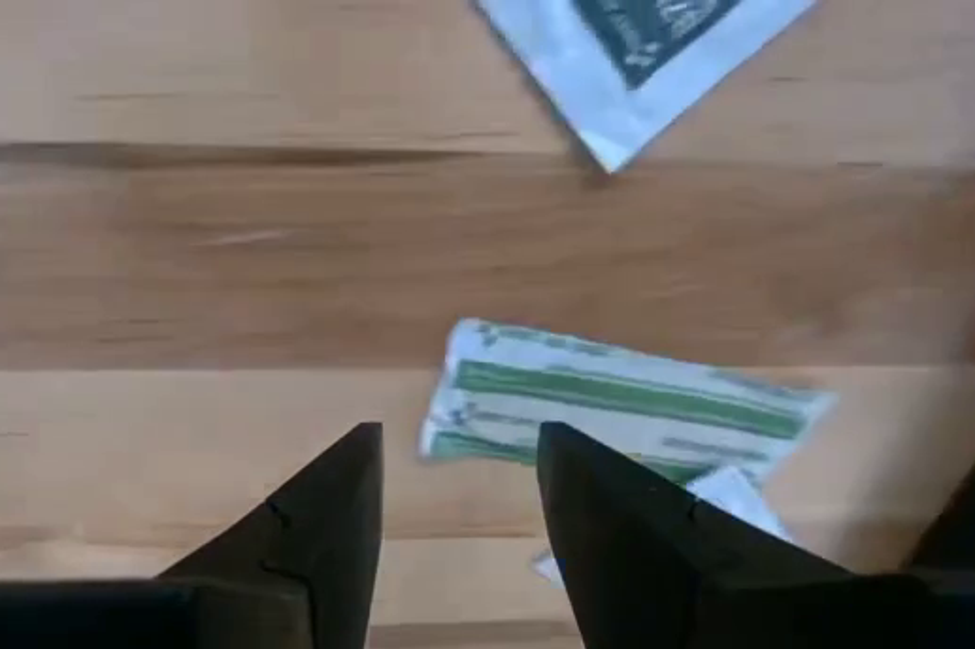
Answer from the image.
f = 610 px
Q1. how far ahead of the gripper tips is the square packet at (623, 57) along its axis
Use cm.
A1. 0.8

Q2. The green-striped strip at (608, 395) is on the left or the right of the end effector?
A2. right

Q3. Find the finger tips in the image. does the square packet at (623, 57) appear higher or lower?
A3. higher

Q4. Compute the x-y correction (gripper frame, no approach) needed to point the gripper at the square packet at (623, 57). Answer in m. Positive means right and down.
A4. 0.022, -0.064

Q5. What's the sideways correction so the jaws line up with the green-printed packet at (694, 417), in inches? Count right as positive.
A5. 2.1

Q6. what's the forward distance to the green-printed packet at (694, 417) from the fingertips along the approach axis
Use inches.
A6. 1.1

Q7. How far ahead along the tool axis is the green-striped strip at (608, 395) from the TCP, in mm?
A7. 24

